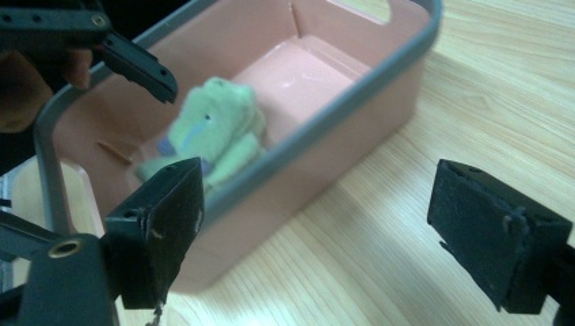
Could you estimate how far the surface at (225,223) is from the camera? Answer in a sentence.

The estimated depth of the surface at (225,223) from the camera is 0.167m.

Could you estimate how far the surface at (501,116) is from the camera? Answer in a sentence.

The estimated depth of the surface at (501,116) from the camera is 0.219m.

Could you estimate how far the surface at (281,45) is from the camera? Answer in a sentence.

The estimated depth of the surface at (281,45) from the camera is 0.332m.

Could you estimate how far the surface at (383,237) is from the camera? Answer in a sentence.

The estimated depth of the surface at (383,237) from the camera is 0.198m.

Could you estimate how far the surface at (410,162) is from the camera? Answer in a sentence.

The estimated depth of the surface at (410,162) from the camera is 0.220m.

